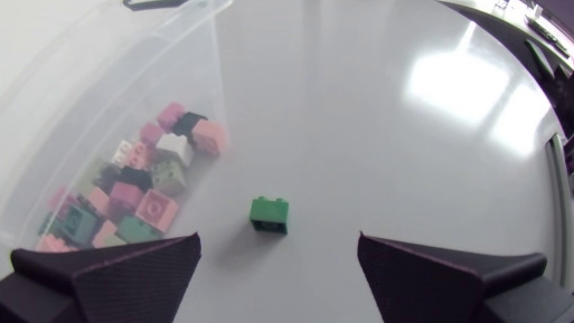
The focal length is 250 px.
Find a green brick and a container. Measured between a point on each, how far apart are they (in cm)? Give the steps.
Green brick: at (270, 210), depth ≈ 21.0 cm
Container: at (130, 62), depth ≈ 10.5 cm
Offset across the image ≈ 11.2 cm
Depth offset = 21.0 − 10.5 = 10.5 cm
Distance = √(offset across the image² + depth offset²) = √(11.2² + 10.5²) = 15.4 cm
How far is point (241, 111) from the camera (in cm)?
31.5
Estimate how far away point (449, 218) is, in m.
0.222
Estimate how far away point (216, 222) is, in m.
0.241
